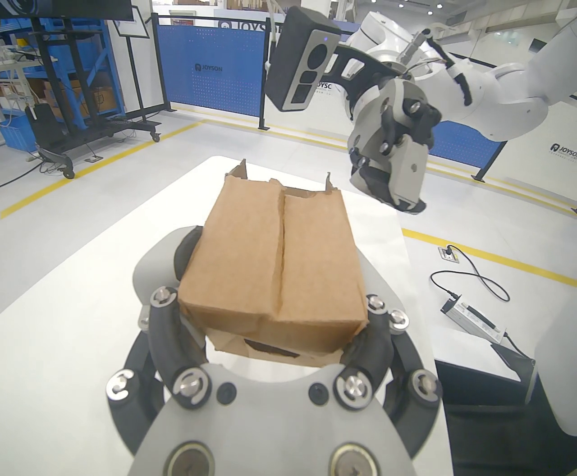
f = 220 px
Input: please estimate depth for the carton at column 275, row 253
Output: 3.6 inches.
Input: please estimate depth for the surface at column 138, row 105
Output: 107.7 inches.
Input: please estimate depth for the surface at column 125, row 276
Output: 13.0 inches.
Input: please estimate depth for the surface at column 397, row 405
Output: 2.6 inches.
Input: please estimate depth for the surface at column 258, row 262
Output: 3.5 inches.
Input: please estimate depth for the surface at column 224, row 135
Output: 105.9 inches.
